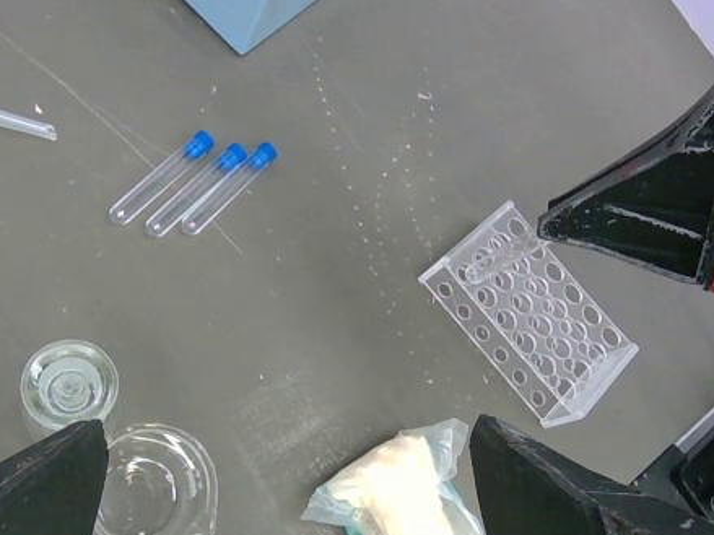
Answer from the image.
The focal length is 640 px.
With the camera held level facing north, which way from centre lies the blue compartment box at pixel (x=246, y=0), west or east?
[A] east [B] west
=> [B]
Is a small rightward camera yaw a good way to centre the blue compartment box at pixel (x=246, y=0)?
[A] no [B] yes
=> [A]
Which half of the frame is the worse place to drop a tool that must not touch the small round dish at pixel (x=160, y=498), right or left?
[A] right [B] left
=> [B]
